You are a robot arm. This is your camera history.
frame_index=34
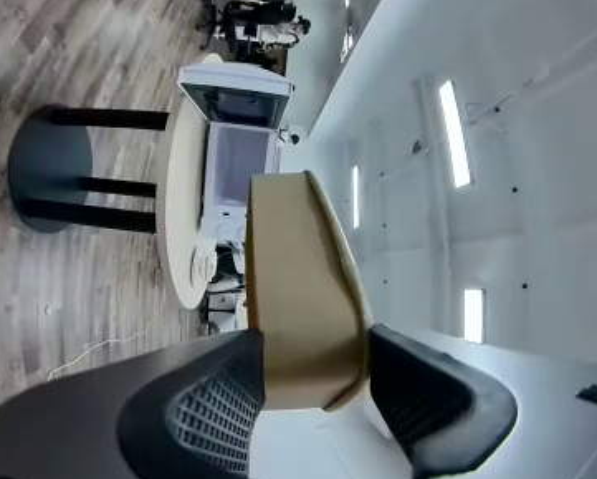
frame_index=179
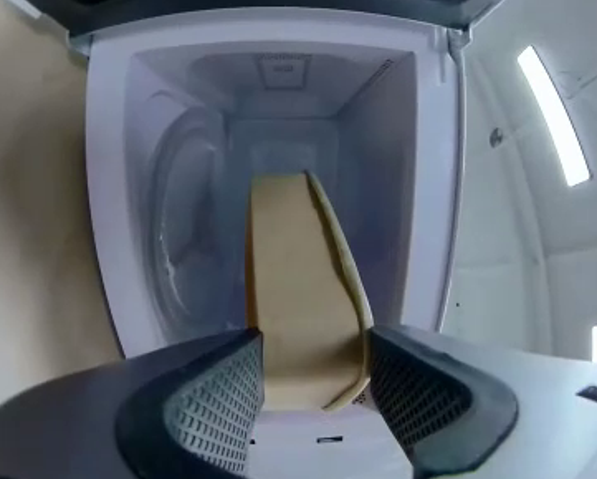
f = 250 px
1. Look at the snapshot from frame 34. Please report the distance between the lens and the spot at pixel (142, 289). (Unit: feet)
6.2 ft
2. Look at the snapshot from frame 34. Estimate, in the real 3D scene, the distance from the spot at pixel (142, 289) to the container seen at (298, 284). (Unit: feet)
7.3 ft
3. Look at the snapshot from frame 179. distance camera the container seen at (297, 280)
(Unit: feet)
0.3 ft
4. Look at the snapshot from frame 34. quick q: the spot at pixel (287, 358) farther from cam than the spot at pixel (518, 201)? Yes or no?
No
